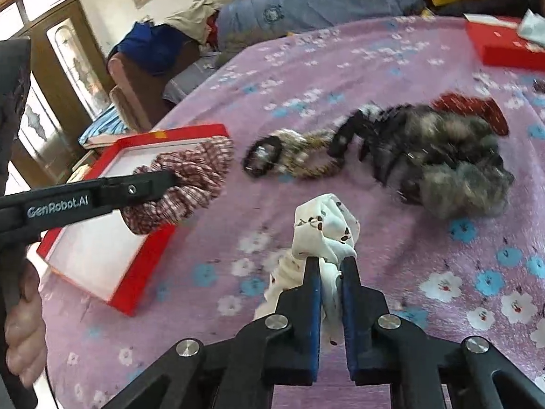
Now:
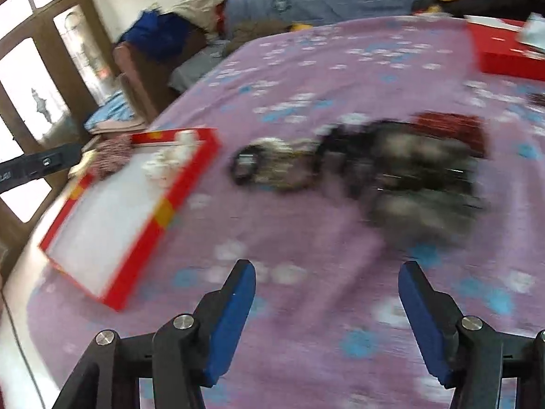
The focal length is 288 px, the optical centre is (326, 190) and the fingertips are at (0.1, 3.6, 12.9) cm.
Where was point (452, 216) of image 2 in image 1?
[488, 187]
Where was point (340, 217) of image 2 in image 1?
[368, 199]
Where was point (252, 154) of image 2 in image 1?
[268, 146]
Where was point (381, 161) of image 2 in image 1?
[413, 139]
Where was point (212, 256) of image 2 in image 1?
[235, 249]
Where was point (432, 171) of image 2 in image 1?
[460, 148]
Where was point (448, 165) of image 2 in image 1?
[475, 141]
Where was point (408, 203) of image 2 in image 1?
[445, 175]
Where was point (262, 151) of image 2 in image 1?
[281, 142]
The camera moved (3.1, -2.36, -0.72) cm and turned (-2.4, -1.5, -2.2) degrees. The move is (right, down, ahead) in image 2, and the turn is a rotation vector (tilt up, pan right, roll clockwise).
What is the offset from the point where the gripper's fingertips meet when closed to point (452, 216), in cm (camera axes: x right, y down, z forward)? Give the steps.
Same point in image 1: (488, 187)
Lens distortion: too large to triangulate
Depth by eye ≈ 18.1 cm
Right of the camera ≈ 8.6 cm
Down from the camera ≈ 1.8 cm
From the fingertips = (right, down, depth) − fingertips = (8.6, 1.8, 18.1) − (0.1, 3.6, 12.9) = (8.5, -1.8, 5.2) cm
Is that point where the fingertips would close? no
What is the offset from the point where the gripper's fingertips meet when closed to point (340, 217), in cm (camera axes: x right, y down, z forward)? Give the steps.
Same point in image 1: (368, 199)
Lens distortion: small
Corrected for the turn = (368, 199) rotated by (2.4, 1.5, 2.2) degrees = (376, 189)
Disparity in x = 376 − 340 = 36 px
Pixels from centre = 376 − 326 = 50 px
Depth = (focal length × move right − pixels from centre × move ahead) / disparity = (288 × 3.1 − 50 × (-0.72)) / 36 = (892.8 − (-36)) / 36 = 928.8 / 36 = 25.8 cm
Right of the camera = (x − centre x) × depth / focal length = (340 − 326) × 25.8 / 288 = 1.3 cm
Down from the camera = (y − centre y) × depth / focal length = (217 − 190) × 25.8 / 288 = 2.4 cm
From the fingertips = (right, down, depth) − fingertips = (1.3, 2.4, 25.8) − (0.1, 3.6, 12.9) = (1.2, -1.2, 12.9) cm
Is that point where the fingertips would close? no
